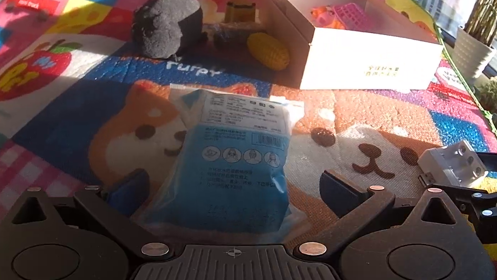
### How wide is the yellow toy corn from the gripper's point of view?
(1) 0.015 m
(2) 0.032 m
2

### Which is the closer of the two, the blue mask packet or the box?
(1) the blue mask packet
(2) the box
1

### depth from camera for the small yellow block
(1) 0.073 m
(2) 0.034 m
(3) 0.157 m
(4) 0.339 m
4

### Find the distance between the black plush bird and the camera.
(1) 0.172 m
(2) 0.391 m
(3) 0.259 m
3

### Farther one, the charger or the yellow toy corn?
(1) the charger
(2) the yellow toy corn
2

